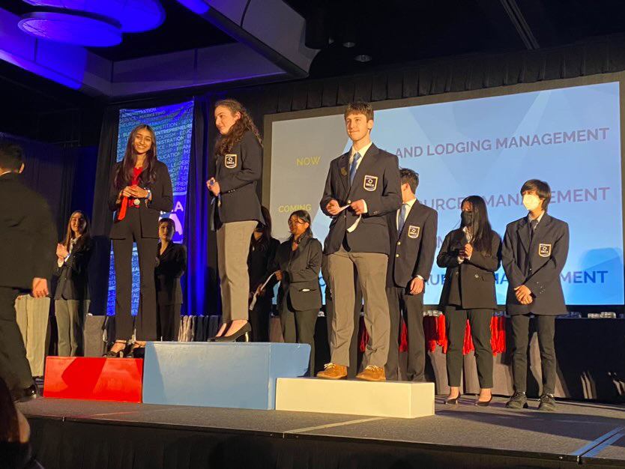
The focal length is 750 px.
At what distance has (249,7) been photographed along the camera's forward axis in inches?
270

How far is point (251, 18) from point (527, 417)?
15.3 ft

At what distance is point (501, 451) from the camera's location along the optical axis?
7.09 ft

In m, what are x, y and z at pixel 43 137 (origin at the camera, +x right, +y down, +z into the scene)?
(-3.54, -1.27, 9.87)

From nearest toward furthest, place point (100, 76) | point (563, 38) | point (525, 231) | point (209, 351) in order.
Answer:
point (209, 351) → point (525, 231) → point (563, 38) → point (100, 76)

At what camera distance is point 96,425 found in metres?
2.84

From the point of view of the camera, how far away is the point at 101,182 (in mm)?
8906

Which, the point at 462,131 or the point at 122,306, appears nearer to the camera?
the point at 122,306

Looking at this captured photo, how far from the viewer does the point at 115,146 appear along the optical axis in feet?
29.3

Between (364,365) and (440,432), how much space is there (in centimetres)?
96

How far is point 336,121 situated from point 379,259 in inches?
169

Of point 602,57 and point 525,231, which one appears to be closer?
point 525,231

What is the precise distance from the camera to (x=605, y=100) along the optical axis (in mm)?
6258

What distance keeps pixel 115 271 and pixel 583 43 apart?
459cm

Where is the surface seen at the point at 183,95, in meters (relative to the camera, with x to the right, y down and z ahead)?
(-1.48, -1.59, 8.60)

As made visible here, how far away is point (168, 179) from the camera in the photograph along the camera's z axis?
13.9 feet

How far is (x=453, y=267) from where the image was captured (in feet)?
15.2

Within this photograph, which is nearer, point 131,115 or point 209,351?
point 209,351

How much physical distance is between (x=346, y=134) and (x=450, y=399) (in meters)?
3.54

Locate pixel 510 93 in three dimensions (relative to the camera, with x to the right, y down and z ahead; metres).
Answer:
(1.78, -1.27, 6.76)

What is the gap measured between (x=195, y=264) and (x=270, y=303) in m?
2.19

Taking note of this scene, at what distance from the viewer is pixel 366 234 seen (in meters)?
3.48

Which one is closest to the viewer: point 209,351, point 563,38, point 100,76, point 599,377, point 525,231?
point 209,351
